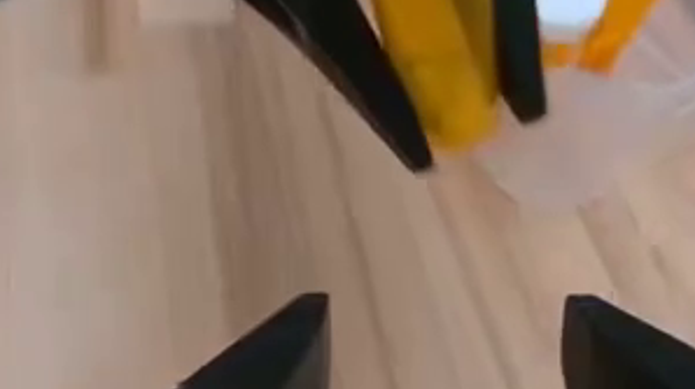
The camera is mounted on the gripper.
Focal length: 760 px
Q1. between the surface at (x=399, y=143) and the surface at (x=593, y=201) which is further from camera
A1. surface at (x=593, y=201)

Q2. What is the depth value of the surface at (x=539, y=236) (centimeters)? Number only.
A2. 28.7

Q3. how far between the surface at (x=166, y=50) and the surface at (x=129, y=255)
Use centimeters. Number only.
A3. 10.2

